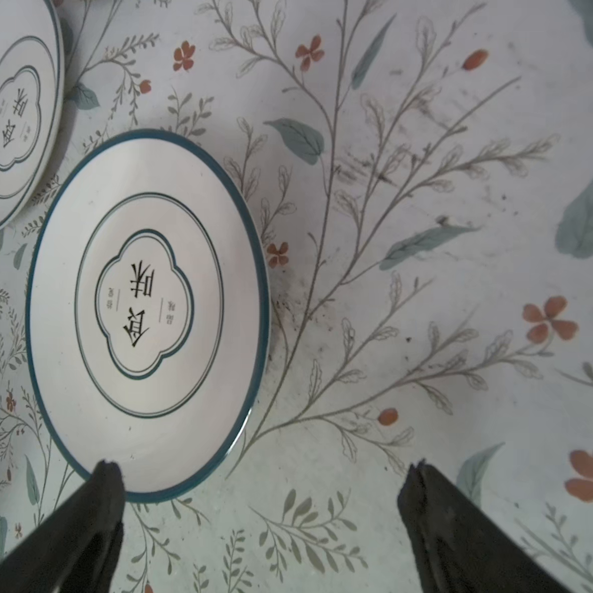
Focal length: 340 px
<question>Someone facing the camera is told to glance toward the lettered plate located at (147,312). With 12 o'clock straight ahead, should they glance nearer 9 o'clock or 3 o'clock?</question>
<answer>3 o'clock</answer>
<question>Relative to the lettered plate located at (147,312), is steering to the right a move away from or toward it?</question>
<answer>away from</answer>
